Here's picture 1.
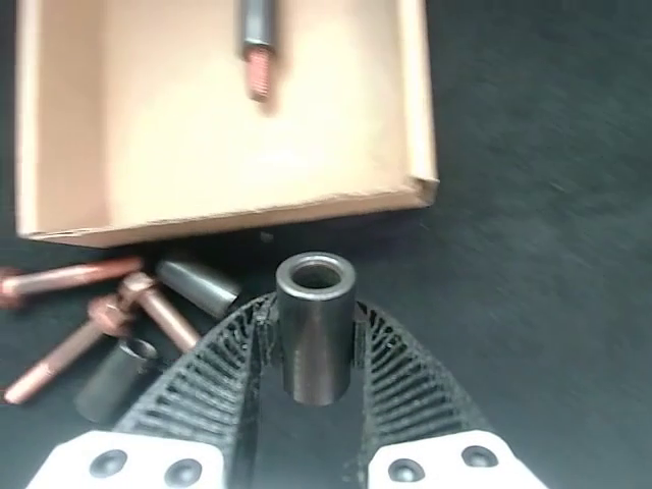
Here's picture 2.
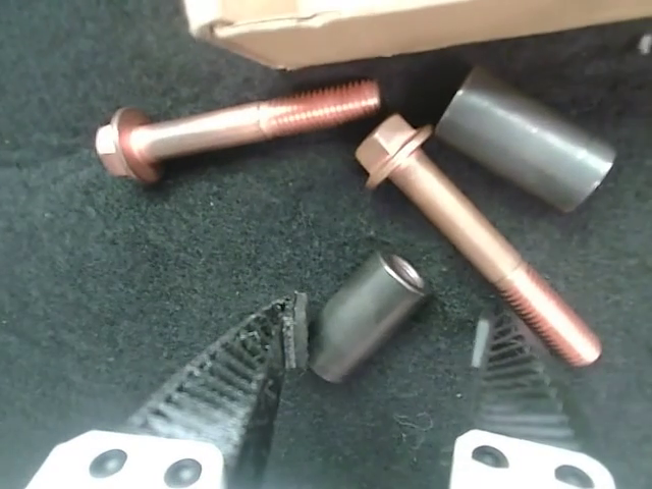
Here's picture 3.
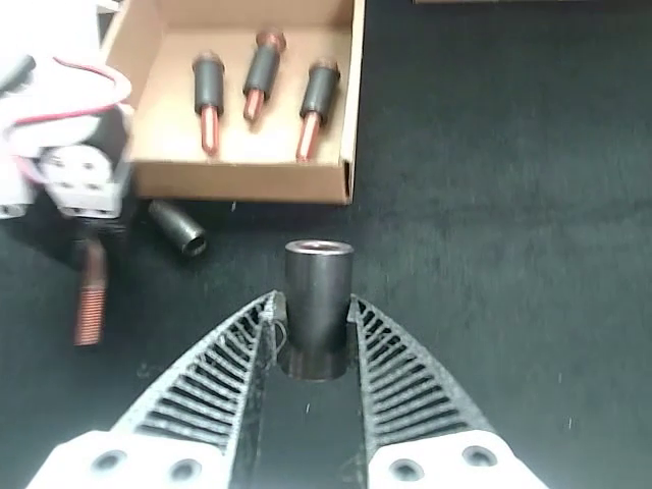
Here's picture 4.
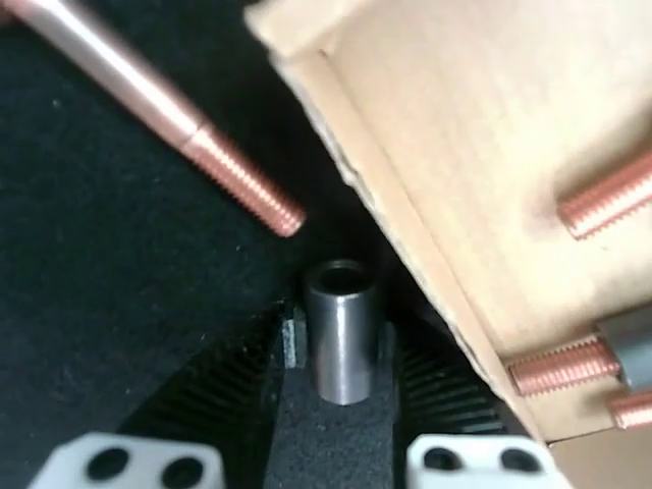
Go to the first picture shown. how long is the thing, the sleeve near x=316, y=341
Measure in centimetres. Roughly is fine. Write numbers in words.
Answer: four centimetres
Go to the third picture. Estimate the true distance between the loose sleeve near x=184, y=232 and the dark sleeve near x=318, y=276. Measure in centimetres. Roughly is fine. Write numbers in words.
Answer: fifteen centimetres
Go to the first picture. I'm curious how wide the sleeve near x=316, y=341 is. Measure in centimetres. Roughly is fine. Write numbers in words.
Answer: two centimetres
